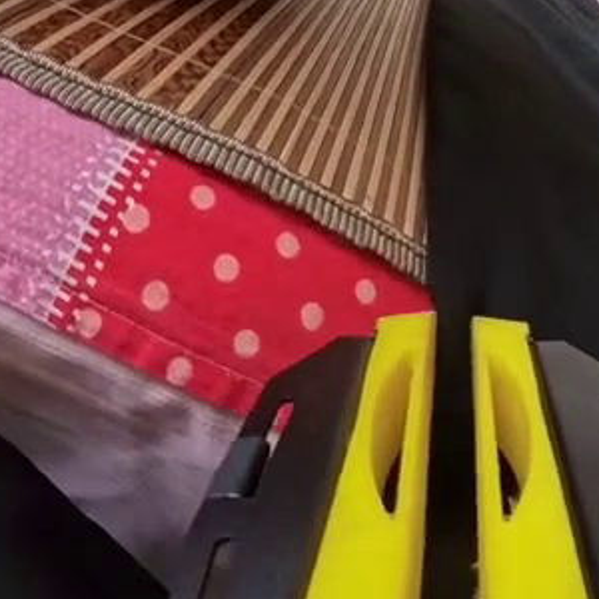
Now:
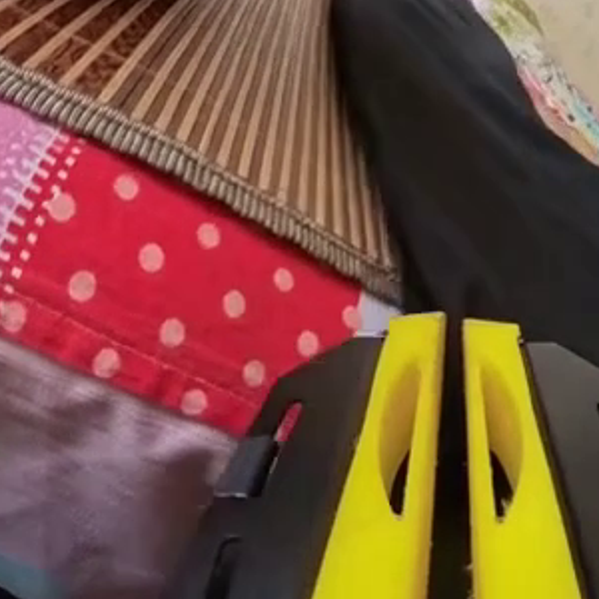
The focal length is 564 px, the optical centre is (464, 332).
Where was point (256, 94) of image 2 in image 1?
[349, 98]
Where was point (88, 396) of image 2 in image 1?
[163, 400]
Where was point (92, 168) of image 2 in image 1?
[168, 179]
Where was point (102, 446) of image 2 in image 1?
[182, 447]
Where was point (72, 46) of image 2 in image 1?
[156, 58]
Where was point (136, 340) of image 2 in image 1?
[209, 349]
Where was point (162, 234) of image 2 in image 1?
[238, 244]
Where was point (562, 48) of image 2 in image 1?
out of view
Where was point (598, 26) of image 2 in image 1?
out of view
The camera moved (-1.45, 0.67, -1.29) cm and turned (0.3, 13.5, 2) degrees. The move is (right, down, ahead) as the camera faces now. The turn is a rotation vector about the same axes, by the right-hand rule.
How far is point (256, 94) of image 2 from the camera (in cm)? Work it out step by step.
In image 1: (349, 98)
Lens distortion: too large to triangulate
Depth ~ 22.3 cm
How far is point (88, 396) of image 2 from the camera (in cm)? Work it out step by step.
In image 1: (163, 400)
Lens distortion: too large to triangulate
Depth ~ 14.5 cm
